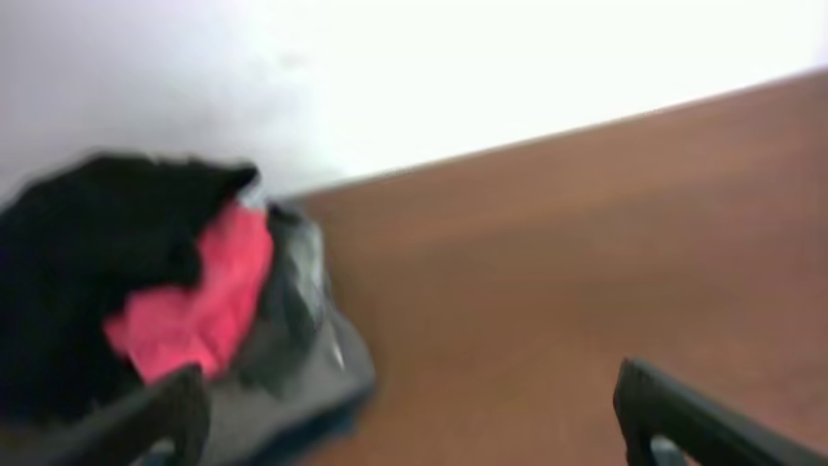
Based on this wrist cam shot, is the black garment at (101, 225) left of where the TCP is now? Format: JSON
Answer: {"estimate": true}
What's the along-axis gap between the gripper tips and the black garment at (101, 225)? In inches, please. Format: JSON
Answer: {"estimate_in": 7.7}
